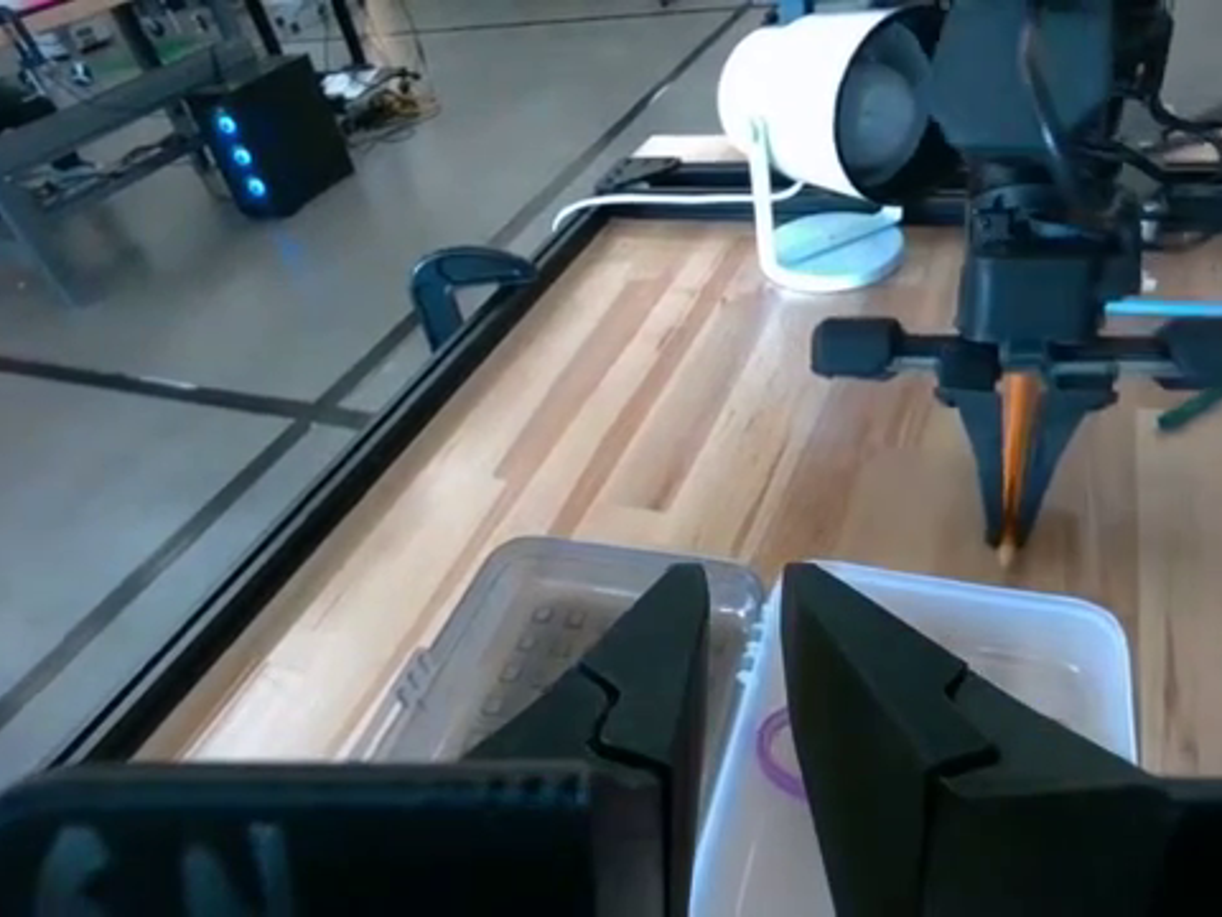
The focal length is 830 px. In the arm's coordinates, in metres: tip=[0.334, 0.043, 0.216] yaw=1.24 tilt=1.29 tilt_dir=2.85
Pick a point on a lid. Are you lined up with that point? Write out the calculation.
Lid: pixel (1039, 640)
Where the gripper would land if it went straight down: below the image
Error right in the image: about 0.106 m
Error up in the image: about 0.141 m
Image right, in the arm's axes = (cos(yaw), sin(yaw)) = (cos(1.24), sin(1.24)) = (0.325, 0.946)
Image up, in the arm's axes = (-sin(yaw), cos(yaw)) = (-0.946, 0.325)
Move = error right * image right + error up * image up = 0.106 * (0.325, 0.946) + 0.141 * (-0.946, 0.325) = (-0.099, 0.146) m
Target = tip + move = (0.334, 0.043) + (-0.099, 0.146) = (0.235, 0.189) m
Length of the move = sqrt((-0.099)^2 + 0.146^2) = 0.176 m
Lined up (within 0.02 m)? 0.176 >= 0.02, so no
